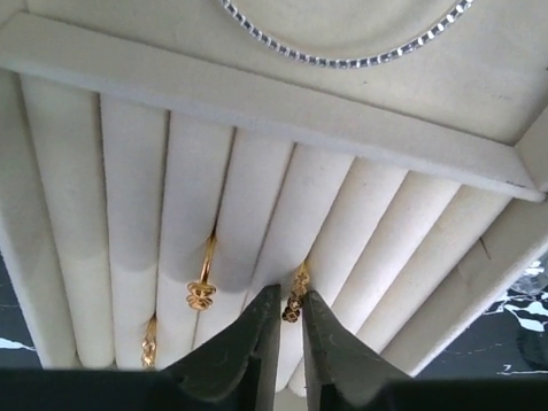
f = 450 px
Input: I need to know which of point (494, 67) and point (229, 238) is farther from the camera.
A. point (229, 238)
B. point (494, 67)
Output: A. point (229, 238)
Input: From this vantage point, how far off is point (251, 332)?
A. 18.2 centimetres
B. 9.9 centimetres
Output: B. 9.9 centimetres
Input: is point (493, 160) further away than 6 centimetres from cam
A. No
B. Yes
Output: B. Yes
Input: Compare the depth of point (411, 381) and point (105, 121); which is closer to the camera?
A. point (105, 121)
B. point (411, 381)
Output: B. point (411, 381)
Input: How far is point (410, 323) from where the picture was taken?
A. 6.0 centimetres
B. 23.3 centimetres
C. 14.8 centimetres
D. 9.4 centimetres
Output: C. 14.8 centimetres
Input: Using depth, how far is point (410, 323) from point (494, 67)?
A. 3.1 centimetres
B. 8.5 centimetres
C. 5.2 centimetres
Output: B. 8.5 centimetres
